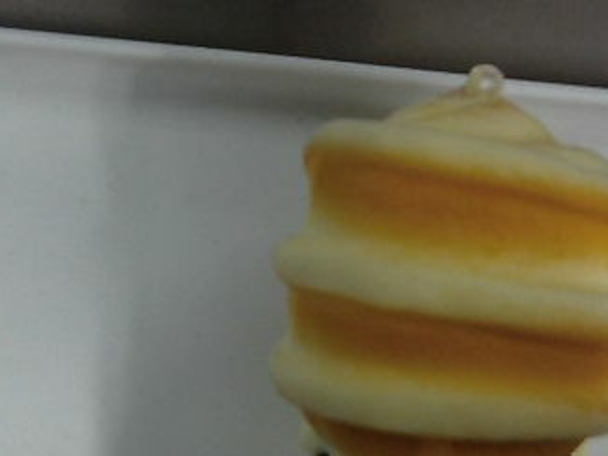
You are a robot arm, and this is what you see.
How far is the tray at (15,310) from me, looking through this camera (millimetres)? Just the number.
214
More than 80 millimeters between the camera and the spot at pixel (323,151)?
Yes
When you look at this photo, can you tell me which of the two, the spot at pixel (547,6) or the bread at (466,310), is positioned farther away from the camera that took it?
spot at pixel (547,6)
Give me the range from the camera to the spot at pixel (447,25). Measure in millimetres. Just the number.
195
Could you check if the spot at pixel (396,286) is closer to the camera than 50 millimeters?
No
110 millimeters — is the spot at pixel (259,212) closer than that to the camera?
No
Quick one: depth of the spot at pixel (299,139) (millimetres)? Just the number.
201
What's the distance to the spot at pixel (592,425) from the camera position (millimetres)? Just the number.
131
